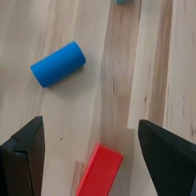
Query: the blue cylinder seen at (57, 63), width
In mm, please.
Result: 32 millimeters.
Query: The length of the blue cylinder seen at (57, 63) is what? In mm, please.
Result: 60 millimeters.
Query: how far is it the blue cylinder seen at (57, 63) to the red block seen at (99, 171)
In mm, please.
Result: 126 millimeters.
